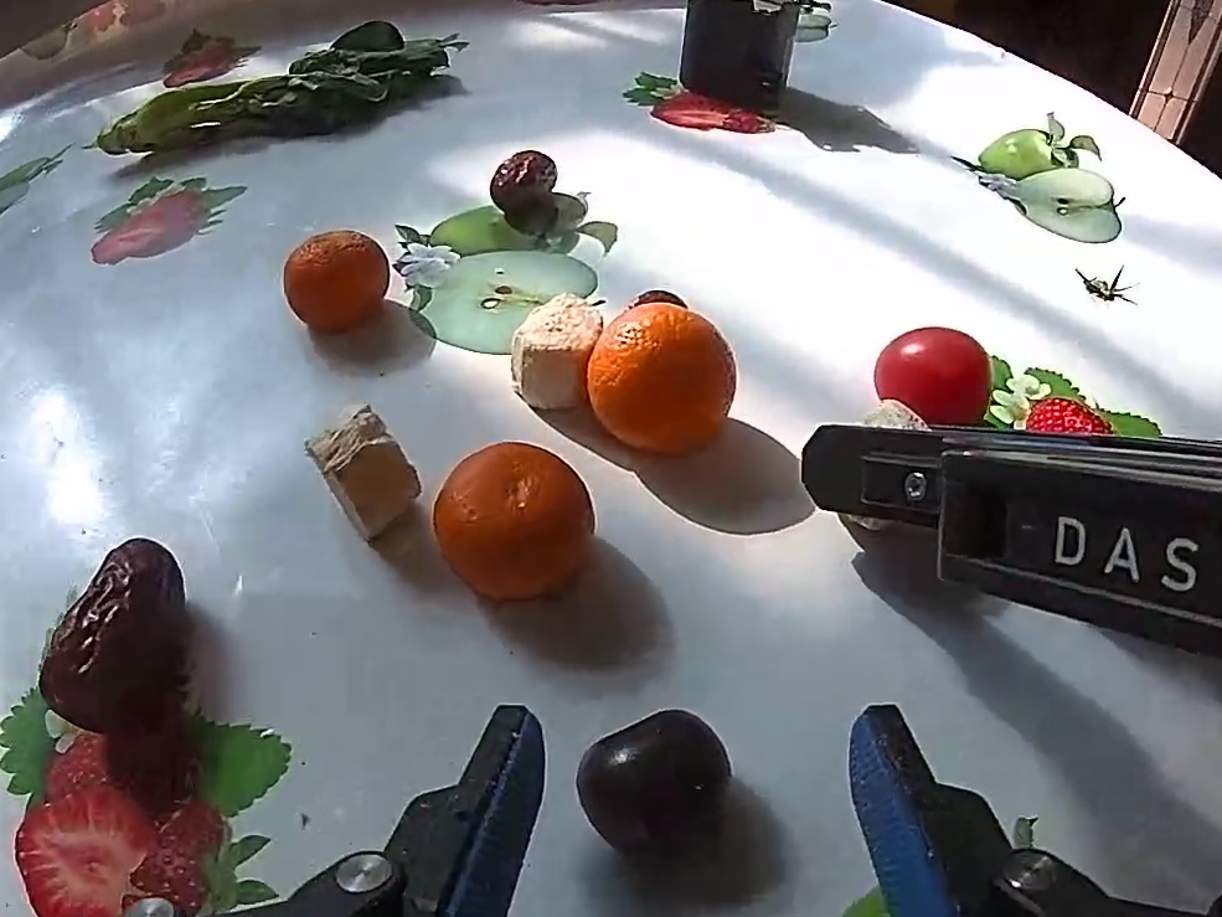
### If a vertical line is drawn on the image halfway between the beige chunk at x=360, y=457 and the tomato at x=938, y=372, is the tomato at x=938, y=372 to its left or right?
right

### If the wrist camera rolled 180 degrees about its lens axis, on which side of the beige chunk would the dark round fruit at x=649, y=782 appear, left or right?
left

### Which way does the orange at x=663, y=367 slide in the picture if it's pulled away from the tomato at x=938, y=372, right or left?
left

### Adding atmospheric haze in post, where far objects fade toward gray, which of the dark round fruit at x=649, y=782 or the tomato at x=938, y=372 would keep more of its original color?
the dark round fruit

### To focus on the tomato at x=938, y=372 instead of the dark round fruit at x=649, y=782, should a photographer set the lens nearer or farther?
farther

